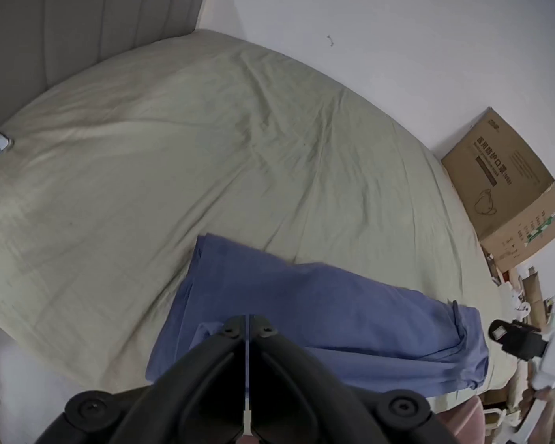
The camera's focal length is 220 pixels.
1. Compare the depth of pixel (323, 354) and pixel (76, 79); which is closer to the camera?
Pixel (323, 354) is closer.
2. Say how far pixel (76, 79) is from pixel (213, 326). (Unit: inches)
Close to 20.3 inches.
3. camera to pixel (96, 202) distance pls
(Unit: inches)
I'd say 7.0 inches.
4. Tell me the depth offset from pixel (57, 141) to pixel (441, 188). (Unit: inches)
by 22.5 inches
